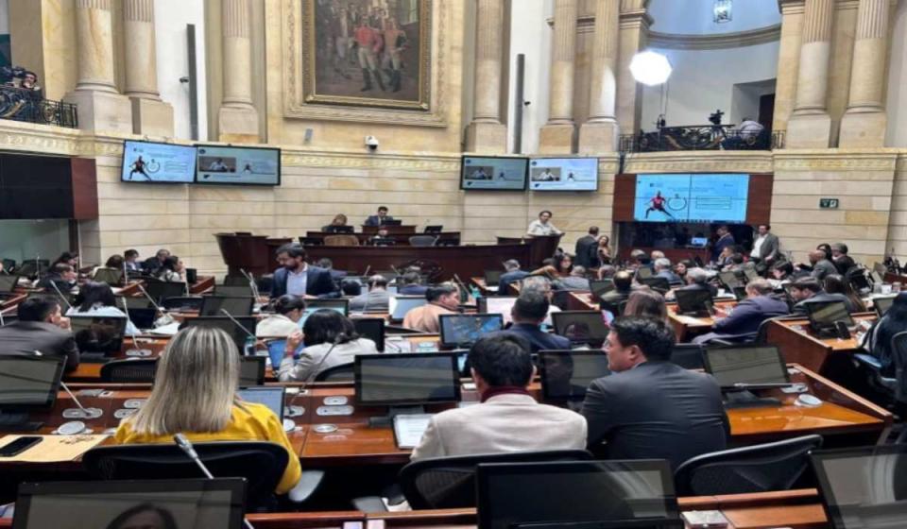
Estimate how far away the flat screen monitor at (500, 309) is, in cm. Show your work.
Edge pixels: (477, 301), (515, 301)
Actual span ≈ 35.4 cm
Apparent span = 515 - 477 = 38 px
Focal length ≈ 600 px
Depth = focal length * actual span / apparent span = 600 * 35.4 / 38 = 558.9 cm
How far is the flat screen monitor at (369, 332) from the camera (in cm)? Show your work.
Edge pixels: (380, 317), (380, 352)
Actual span ≈ 25.0 cm
Apparent span = 352 - 317 = 35 px
Depth = focal length * actual span / apparent span = 600 * 25.0 / 35 = 428.6 cm
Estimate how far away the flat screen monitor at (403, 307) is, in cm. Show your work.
Edge pixels: (389, 302), (426, 302)
Actual span ≈ 36.7 cm
Apparent span = 426 - 389 = 37 px
Depth = focal length * actual span / apparent span = 600 * 36.7 / 37 = 595.1 cm
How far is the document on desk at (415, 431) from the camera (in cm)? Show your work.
Edge pixels: (393, 420), (430, 420)
Actual span ≈ 18.5 cm
Apparent span = 430 - 393 = 37 px
Depth = focal length * actual span / apparent span = 600 * 18.5 / 37 = 300.0 cm
